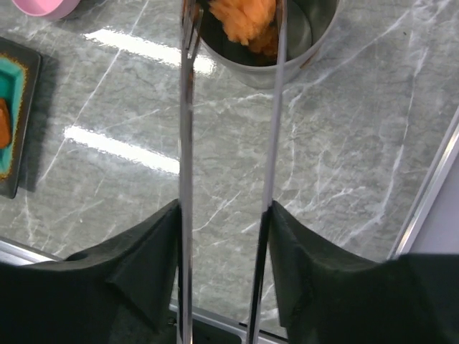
Relative to the gripper, how far over to the left or right is the teal plate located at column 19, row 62 in centimeters?
left by 27.5 cm

How far ahead of your fingertips is the teal plate, counting only the way the gripper faces in centimeters?
about 25.5 cm

